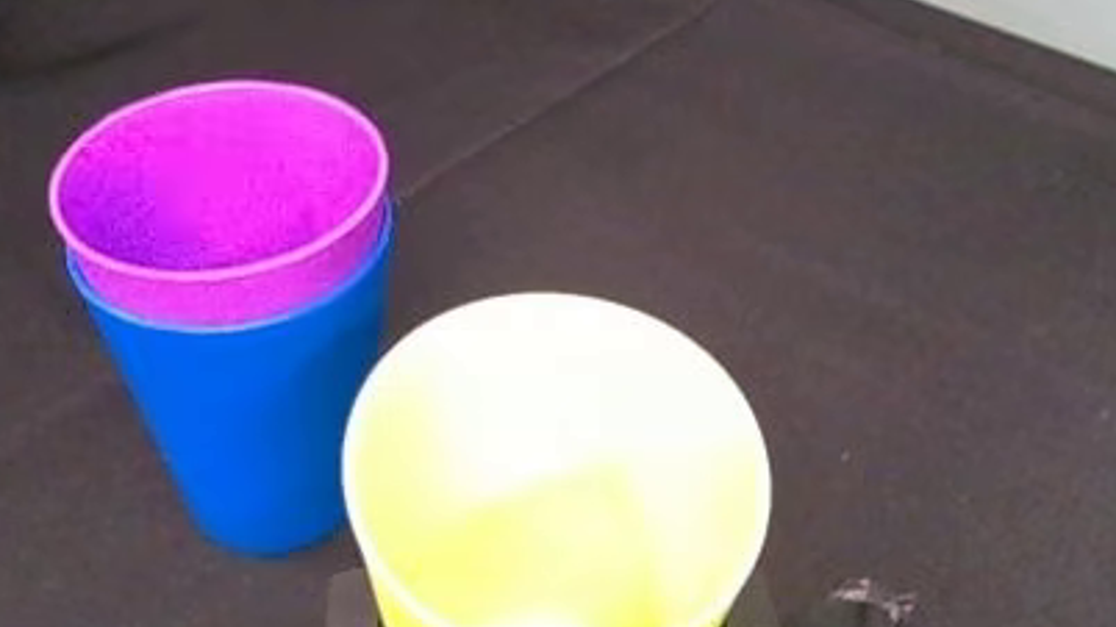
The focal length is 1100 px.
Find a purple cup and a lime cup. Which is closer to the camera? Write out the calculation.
Purple cup: at (223, 187), depth ≈ 24.1 cm
Lime cup: at (551, 534), depth ≈ 18.6 cm
Comparison: 18.6 < 24.1
Closer to the camera: lime cup
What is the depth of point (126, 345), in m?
0.205
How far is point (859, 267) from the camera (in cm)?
33.4
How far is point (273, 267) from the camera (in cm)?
18.8
